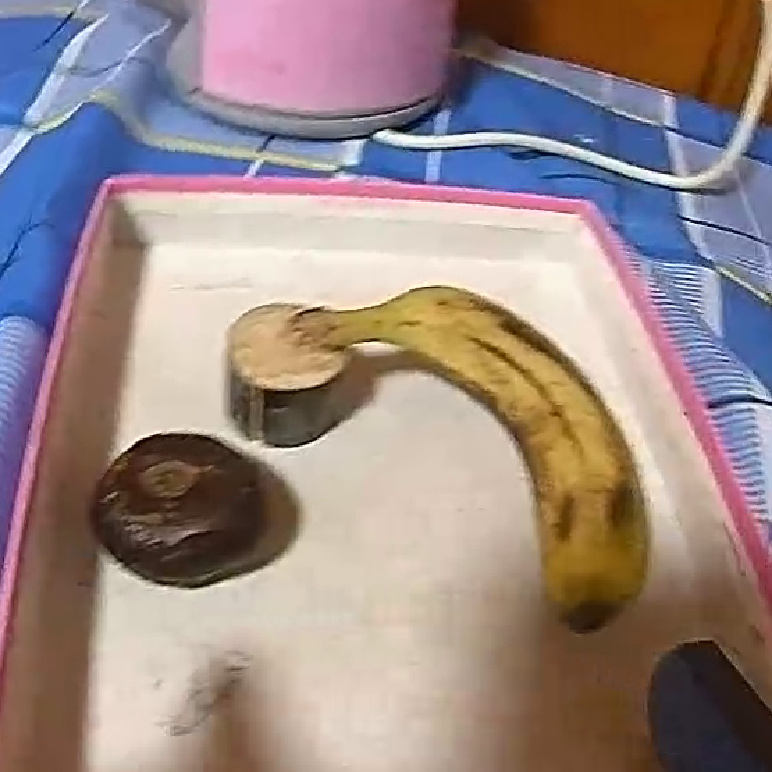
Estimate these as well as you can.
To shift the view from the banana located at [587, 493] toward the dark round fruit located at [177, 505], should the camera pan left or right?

left

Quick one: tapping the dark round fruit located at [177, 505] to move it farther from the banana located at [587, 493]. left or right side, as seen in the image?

right

